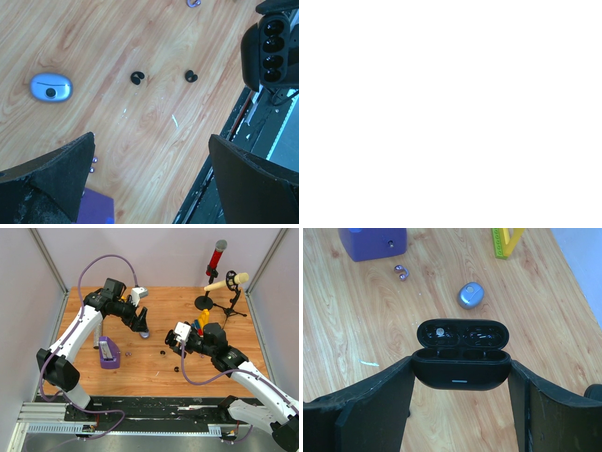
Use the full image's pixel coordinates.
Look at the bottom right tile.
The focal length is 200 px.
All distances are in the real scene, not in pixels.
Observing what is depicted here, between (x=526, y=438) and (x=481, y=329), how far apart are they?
74 millimetres

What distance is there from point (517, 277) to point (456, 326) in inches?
16.33

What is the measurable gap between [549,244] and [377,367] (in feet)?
1.89

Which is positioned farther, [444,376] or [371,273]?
[371,273]

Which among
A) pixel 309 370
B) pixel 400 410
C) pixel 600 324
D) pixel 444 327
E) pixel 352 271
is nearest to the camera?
pixel 400 410

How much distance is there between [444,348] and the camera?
140 millimetres

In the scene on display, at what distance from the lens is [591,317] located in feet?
1.77

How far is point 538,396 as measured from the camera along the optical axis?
0.08 m

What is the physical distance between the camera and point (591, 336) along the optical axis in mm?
518

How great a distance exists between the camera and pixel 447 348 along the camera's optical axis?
5.44 inches

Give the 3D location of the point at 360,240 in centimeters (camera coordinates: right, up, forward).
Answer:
(-15.4, 16.7, 34.7)

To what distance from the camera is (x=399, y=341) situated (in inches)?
14.43

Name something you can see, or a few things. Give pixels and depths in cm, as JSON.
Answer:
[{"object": "black charging case", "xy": [459, 371], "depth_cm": 12.7}]

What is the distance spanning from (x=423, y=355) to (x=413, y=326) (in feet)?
0.82

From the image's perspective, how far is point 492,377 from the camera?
12.6 centimetres

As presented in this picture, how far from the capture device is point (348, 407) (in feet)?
0.23

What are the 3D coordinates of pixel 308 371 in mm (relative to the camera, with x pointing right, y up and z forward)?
(-214, -46, 316)

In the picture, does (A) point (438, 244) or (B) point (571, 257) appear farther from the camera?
(B) point (571, 257)
